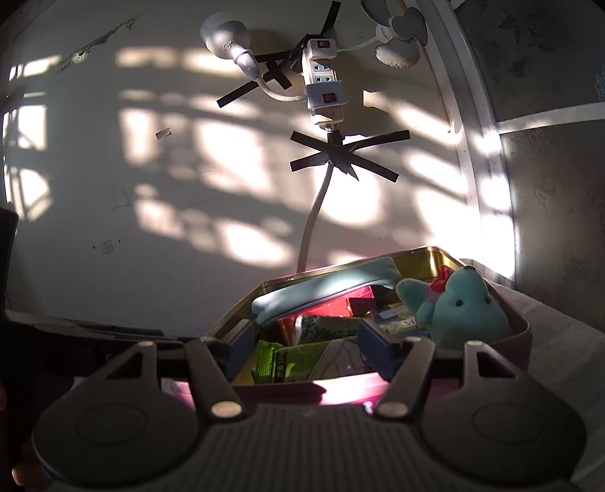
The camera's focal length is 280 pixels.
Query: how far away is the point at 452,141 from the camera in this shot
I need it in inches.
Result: 19.3
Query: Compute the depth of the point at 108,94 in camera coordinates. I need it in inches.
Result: 16.0
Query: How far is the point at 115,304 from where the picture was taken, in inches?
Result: 20.0
